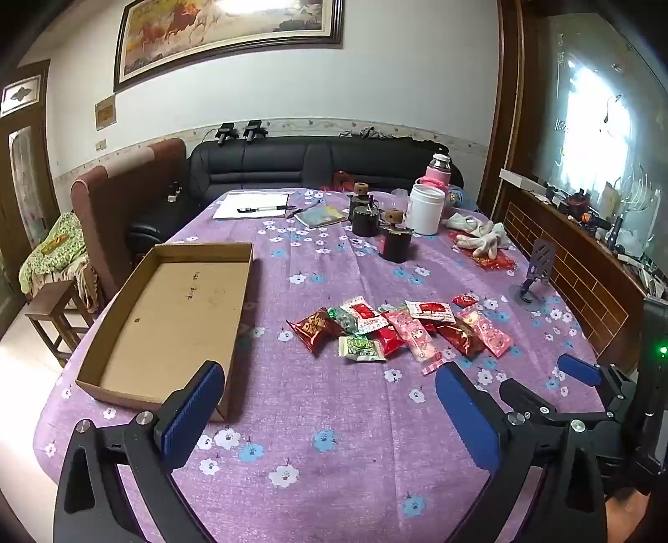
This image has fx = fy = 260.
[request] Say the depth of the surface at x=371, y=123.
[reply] The camera is separated from the surface at x=371, y=123 by 58.2in.
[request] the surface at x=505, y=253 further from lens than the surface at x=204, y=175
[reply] No
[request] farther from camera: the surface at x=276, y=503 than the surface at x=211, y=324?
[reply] No
